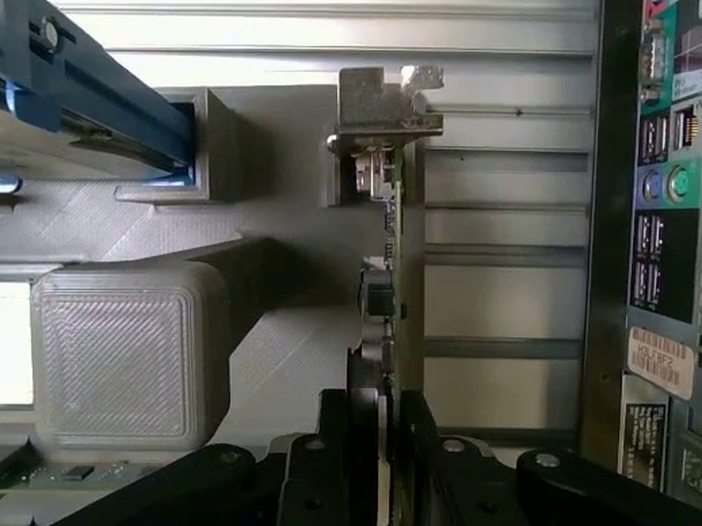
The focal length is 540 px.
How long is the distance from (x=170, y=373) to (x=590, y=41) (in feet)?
0.717

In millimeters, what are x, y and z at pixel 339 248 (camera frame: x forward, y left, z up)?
(219, 5, 6)

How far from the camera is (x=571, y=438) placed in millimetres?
232

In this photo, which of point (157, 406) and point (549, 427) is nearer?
point (157, 406)

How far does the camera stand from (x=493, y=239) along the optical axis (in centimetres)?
22.8

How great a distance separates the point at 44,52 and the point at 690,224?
0.186m

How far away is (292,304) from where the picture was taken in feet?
0.722

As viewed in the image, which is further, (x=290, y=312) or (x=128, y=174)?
(x=290, y=312)

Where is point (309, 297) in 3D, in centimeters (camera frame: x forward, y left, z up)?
(22.0, 1.7, -1.4)

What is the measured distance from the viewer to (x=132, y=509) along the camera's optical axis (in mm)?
83

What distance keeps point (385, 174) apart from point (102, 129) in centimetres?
7.0

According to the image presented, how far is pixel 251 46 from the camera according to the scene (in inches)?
8.67

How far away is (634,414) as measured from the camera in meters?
0.215

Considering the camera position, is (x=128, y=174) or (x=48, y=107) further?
(x=128, y=174)

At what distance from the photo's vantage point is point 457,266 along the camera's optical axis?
228 millimetres

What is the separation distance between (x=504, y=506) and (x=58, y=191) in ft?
0.678

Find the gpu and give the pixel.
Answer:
(386, 266)

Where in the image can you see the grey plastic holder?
(290,334)

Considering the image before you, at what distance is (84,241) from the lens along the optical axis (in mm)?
216
